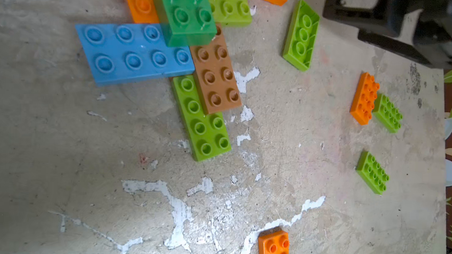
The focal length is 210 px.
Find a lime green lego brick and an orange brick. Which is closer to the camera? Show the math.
Lime green lego brick: at (298, 48), depth ≈ 22.8 cm
Orange brick: at (274, 244), depth ≈ 20.2 cm
Depths: 20.2 < 22.8
Answer: orange brick
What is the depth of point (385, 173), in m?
0.339
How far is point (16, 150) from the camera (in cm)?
12.0
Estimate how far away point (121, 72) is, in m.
0.130
